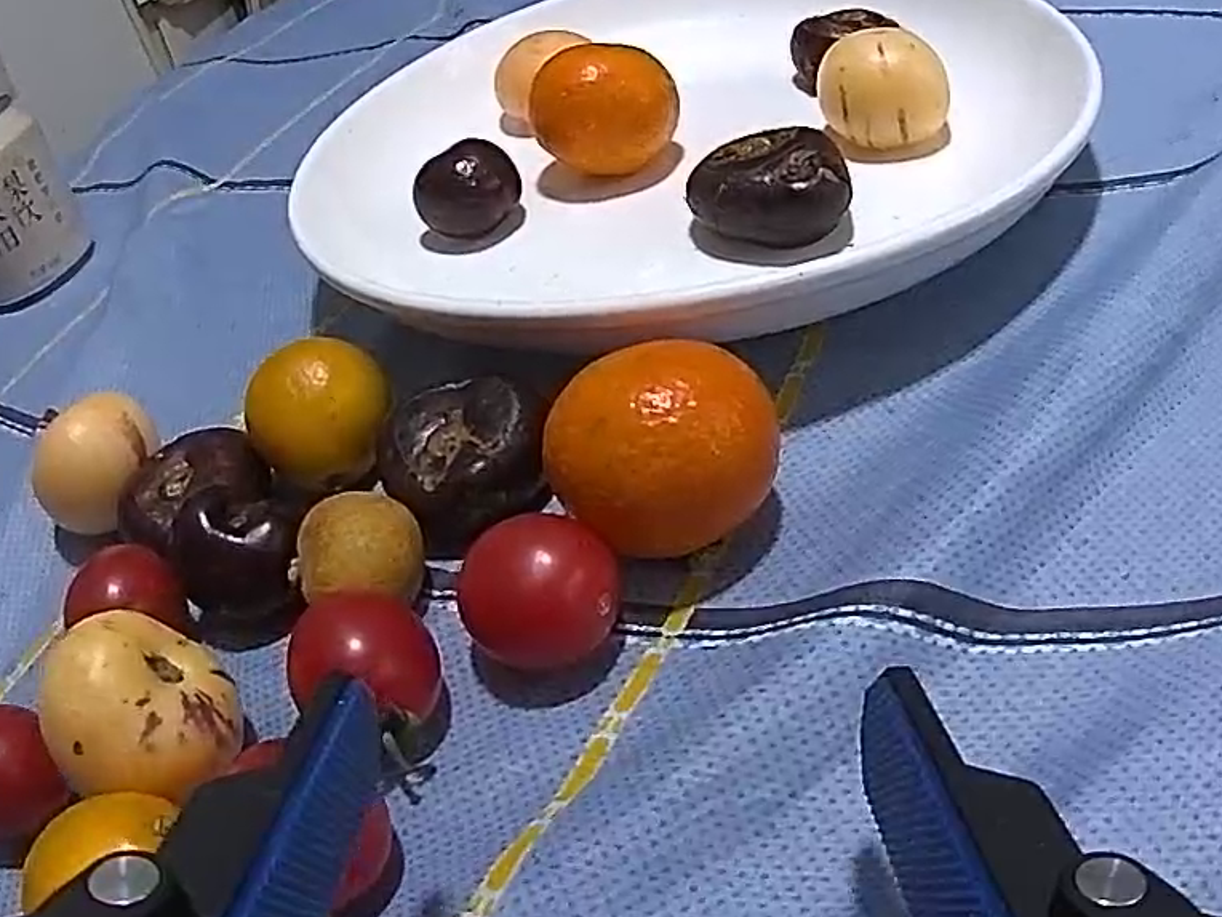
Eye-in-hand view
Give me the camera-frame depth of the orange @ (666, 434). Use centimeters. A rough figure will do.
18 centimeters
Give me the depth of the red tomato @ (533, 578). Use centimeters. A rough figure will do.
17 centimeters
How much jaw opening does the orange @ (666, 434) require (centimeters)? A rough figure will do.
4 centimeters
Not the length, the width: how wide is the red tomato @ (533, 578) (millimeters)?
30 millimeters
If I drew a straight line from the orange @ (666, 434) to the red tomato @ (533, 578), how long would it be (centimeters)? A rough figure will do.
3 centimeters
